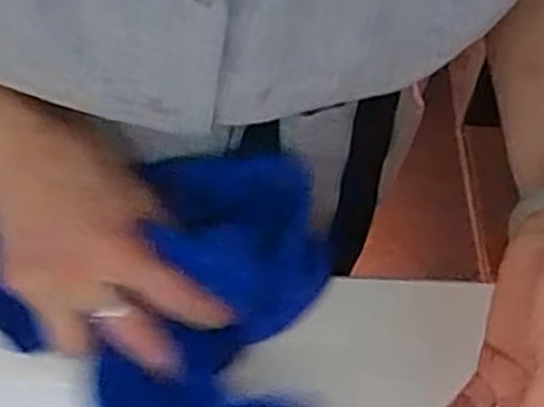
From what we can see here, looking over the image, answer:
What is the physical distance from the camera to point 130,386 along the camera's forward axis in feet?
1.42

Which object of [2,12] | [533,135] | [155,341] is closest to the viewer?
[2,12]

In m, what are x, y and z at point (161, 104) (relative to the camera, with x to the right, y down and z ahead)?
(-0.045, -0.041, 0.328)

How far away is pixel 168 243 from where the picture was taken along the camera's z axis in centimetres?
45.4

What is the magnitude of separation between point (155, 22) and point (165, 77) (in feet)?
0.10

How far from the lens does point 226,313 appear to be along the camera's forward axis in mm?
454

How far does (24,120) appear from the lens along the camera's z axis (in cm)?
42.7

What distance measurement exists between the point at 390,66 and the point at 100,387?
0.764 ft

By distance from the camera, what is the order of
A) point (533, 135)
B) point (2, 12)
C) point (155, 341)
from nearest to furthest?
point (2, 12) < point (533, 135) < point (155, 341)

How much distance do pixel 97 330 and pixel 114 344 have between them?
12mm

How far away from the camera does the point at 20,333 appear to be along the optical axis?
44.8cm

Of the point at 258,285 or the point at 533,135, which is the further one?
the point at 258,285

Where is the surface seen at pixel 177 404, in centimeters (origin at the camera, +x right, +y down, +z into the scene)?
(-5.0, 10.7, 42.5)

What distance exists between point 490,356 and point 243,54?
0.19 metres

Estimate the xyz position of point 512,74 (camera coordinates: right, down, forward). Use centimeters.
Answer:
(12.4, -6.6, 40.9)

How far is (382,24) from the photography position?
1.018 ft

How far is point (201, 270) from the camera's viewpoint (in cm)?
45.9

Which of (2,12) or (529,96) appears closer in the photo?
(2,12)

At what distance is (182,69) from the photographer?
11.97 inches

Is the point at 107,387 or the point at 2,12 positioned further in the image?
the point at 107,387

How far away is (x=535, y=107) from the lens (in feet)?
1.28

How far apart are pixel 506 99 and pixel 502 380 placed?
0.14m
